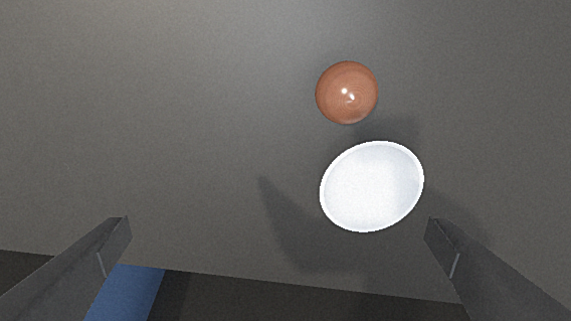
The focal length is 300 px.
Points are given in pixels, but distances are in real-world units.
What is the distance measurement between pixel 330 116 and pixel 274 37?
0.207 ft

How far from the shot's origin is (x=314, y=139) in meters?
0.229

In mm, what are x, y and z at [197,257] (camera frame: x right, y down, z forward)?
(-79, 87, 269)

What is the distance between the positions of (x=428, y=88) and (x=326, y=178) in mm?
98

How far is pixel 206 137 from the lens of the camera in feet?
0.728

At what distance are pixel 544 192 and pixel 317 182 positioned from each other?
0.200 meters

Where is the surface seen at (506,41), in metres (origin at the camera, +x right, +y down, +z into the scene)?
(0.150, -0.081, 0.208)

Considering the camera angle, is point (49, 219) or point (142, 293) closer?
point (49, 219)

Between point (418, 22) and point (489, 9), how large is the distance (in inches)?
1.81

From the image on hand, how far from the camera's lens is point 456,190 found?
10.17 inches

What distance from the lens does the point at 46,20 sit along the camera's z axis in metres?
0.183

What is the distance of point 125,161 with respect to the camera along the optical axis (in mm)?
225

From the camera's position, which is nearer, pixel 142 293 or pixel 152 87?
pixel 152 87

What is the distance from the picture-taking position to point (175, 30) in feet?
0.624

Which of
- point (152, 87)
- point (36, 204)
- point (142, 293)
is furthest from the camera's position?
point (142, 293)

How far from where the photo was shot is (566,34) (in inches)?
8.24

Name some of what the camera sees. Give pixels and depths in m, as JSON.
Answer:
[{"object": "bowl", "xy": [371, 186], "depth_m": 0.246}, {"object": "ball", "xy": [346, 92], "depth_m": 0.176}]

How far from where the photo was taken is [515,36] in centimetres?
20.7
